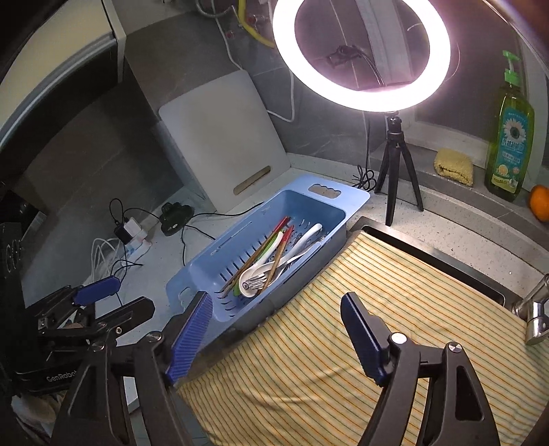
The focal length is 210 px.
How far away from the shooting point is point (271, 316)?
324 mm

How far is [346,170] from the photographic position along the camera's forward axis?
0.508 meters

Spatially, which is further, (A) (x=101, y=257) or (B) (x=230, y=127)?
(A) (x=101, y=257)

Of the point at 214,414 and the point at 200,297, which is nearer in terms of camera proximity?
the point at 200,297

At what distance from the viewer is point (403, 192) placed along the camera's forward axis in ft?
1.350

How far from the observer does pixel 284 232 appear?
455mm

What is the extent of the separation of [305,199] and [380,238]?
0.168m

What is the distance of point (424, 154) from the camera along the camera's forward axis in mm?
380

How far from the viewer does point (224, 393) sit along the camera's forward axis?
0.242 meters

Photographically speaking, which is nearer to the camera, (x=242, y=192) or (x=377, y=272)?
(x=377, y=272)

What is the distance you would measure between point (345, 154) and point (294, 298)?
0.379 metres

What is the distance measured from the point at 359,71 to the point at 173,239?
0.665 m

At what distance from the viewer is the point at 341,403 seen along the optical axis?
19.3 cm

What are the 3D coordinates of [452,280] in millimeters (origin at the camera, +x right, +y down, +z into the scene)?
(267, 63, 234)

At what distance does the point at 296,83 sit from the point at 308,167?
261 mm

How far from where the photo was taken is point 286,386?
0.228 meters

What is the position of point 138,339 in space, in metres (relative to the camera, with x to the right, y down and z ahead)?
(-0.331, 0.243, 0.392)
